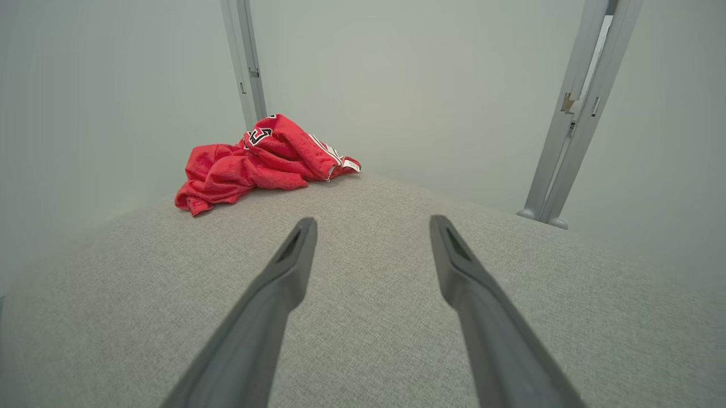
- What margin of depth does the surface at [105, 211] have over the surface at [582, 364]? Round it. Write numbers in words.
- Twenty-one inches
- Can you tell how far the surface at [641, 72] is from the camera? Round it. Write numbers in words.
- Eighteen inches
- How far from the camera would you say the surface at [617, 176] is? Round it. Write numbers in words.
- Twenty-one inches
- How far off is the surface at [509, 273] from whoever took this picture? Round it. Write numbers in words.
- Eleven inches
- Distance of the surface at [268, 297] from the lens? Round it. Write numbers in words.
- Three inches
